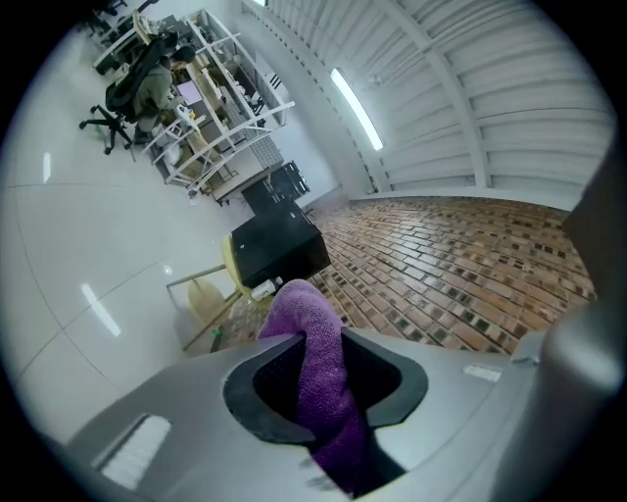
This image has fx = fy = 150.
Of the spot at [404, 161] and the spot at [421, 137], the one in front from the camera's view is the spot at [421, 137].
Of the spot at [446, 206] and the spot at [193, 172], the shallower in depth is the spot at [446, 206].
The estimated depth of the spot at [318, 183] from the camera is 3.9 m.
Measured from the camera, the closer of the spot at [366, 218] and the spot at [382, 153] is the spot at [366, 218].
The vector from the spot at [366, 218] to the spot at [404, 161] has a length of 1.1 m.
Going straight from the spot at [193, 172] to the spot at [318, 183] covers 3.0 m.
